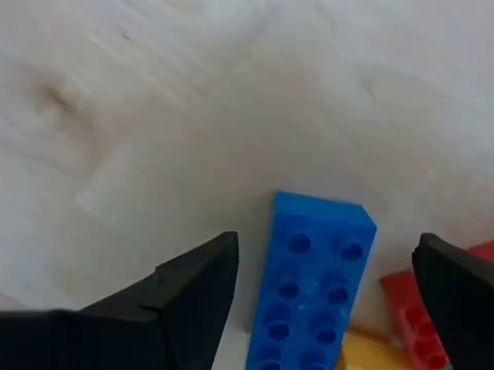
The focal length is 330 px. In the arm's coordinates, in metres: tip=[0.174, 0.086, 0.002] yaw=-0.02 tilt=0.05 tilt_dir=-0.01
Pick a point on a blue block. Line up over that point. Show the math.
Blue block: at (317, 278)
Going straight down, the gripper lands at: (328, 244)
Gap right in the image ≈ -0.004 m
Gap up in the image ≈ -0.009 m
Image right, in the arm's axes = (cos(yaw), sin(yaw)) = (cos(-0.02), sin(-0.02)) = (1.000, -0.020)
Image up, in the arm's axes = (-sin(yaw), cos(yaw)) = (0.020, 1.000)
Move = gap right × image right + gap up × image up = -0.004 × (1.000, -0.020) + (-0.009) × (0.020, 1.000) = (-0.004, -0.009) m
New position = tip + move = (0.174, 0.086) + (-0.004, -0.009) = (0.170, 0.077) m
Distance to move = √((-0.004)² + (-0.009)²) = 0.010 m
Lined up before the move (within 0.02 m)? 0.010 < 0.02, so yes
